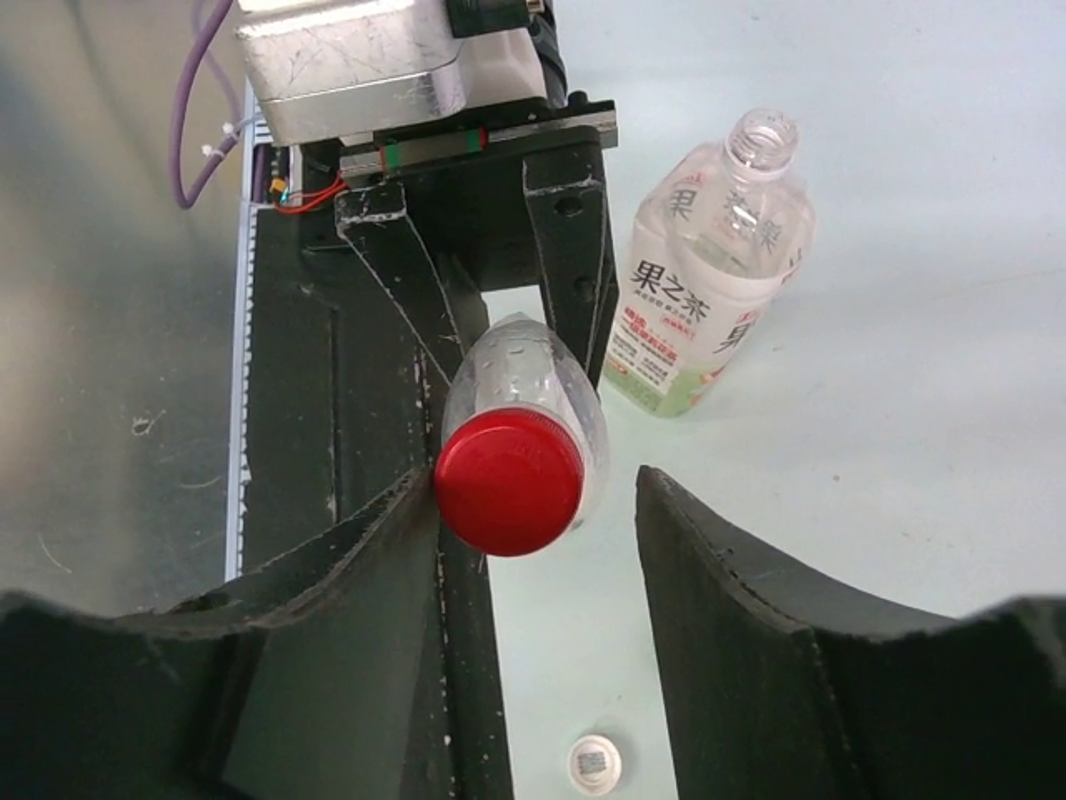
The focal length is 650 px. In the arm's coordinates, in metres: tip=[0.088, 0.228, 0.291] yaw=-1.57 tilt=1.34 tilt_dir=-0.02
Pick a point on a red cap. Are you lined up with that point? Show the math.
Red cap: at (508, 479)
Going straight down, the gripper lands at: (535, 477)
Offset right in the picture ~ -0.006 m
Offset up in the picture ~ -0.005 m
Picture right, in the arm's axes = (cos(yaw), sin(yaw)) = (cos(-1.57), sin(-1.57)) = (0.001, -1.000)
Picture up, in the arm's axes = (-sin(yaw), cos(yaw)) = (1.000, 0.001)
Move = offset right * picture right + offset up * picture up = -0.006 * (0.001, -1.000) + (-0.005) * (1.000, 0.001) = (-0.005, 0.006) m
Goal = tip + move = (0.088, 0.228) + (-0.005, 0.006) = (0.083, 0.234) m
Length of the move = sqrt((-0.005)**2 + 0.006**2) = 0.008 m
Lined up (within 0.02 m)? 0.008 < 0.02, so yes
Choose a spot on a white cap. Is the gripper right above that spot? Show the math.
White cap: at (593, 759)
Going straight down, the gripper lands at: (535, 477)
Offset right in the picture ~ 0.050 m
Offset up in the picture ~ -0.073 m
Picture right, in the arm's axes = (cos(yaw), sin(yaw)) = (cos(-1.57), sin(-1.57)) = (0.001, -1.000)
Picture up, in the arm's axes = (-sin(yaw), cos(yaw)) = (1.000, 0.001)
Move = offset right * picture right + offset up * picture up = 0.050 * (0.001, -1.000) + (-0.073) * (1.000, 0.001) = (-0.073, -0.050) m
Goal = tip + move = (0.088, 0.228) + (-0.073, -0.050) = (0.015, 0.178) m
Length of the move = sqrt((-0.073)**2 + (-0.050)**2) = 0.088 m
Lined up (within 0.02 m)? 0.088 >= 0.02, so no
